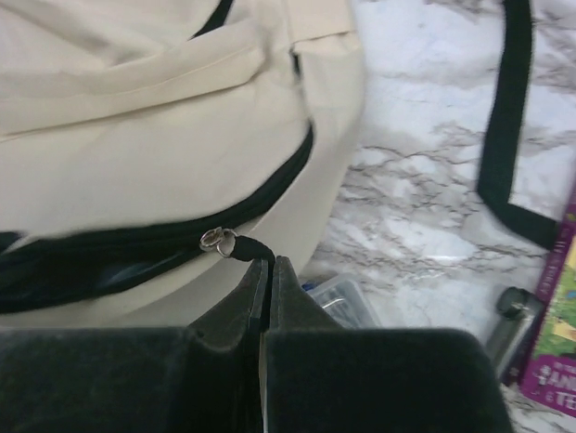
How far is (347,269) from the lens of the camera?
293 millimetres

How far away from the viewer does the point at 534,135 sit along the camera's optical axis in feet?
0.969

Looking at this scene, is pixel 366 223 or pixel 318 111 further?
pixel 366 223

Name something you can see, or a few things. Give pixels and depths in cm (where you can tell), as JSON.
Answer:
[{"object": "black zip pull cord", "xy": [248, 246]}, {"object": "black strap", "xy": [507, 113], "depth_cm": 29.7}]

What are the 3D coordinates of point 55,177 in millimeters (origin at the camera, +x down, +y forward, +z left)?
(-27, 245, 158)

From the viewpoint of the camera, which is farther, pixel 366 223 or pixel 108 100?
pixel 366 223

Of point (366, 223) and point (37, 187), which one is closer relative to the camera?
point (37, 187)

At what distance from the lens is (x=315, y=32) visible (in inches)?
10.45

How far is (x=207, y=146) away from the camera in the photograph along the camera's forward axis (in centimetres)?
25.2

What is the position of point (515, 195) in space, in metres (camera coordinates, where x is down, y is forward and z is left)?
(-0.017, 0.293, -0.185)

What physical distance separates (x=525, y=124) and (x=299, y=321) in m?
0.306

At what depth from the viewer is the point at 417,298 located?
0.954 ft

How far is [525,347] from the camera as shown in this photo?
0.269 meters

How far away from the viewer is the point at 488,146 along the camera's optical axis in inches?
11.60

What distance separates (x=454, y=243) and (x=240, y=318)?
0.832 feet

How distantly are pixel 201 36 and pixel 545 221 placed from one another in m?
0.300

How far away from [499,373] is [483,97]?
8.52 inches

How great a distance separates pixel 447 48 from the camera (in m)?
0.301
